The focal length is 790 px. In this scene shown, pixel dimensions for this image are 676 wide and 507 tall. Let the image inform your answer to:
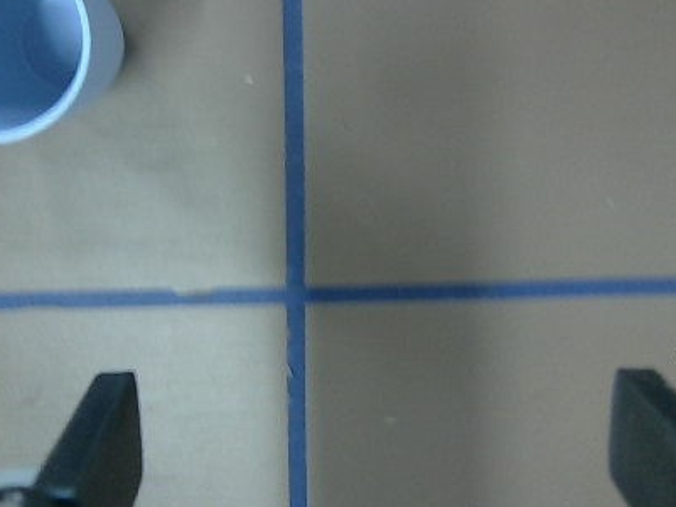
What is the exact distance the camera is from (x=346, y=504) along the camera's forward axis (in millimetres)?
443

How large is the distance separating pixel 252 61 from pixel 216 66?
17 mm

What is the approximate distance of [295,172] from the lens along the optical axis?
394 mm

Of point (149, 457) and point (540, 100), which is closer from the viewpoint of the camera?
point (540, 100)

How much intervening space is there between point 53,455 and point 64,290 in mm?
306

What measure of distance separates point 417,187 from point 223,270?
0.108 m

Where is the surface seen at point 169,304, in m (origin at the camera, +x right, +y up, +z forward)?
(-0.087, -0.026, 0.410)

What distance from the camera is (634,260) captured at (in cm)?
41.1

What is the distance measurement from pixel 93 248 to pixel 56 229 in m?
0.021

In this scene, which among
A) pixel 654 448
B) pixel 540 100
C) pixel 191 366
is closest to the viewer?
pixel 654 448

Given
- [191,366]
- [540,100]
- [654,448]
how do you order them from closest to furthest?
1. [654,448]
2. [540,100]
3. [191,366]

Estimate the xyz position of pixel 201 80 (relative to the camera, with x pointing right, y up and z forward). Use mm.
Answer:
(-67, 85, 380)

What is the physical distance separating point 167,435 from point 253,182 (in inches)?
5.76

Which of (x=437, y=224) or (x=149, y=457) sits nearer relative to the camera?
(x=437, y=224)

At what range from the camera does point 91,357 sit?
1.367ft

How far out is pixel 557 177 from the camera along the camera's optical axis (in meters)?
0.398

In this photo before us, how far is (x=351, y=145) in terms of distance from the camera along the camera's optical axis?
391mm

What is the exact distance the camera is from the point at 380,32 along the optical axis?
377mm

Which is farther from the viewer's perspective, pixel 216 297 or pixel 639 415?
pixel 216 297

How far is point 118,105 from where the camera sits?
38.3 centimetres

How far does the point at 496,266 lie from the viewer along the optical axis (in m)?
0.410

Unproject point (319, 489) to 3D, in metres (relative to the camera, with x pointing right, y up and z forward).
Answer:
(-0.010, -0.128, 0.440)

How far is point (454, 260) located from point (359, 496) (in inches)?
5.58
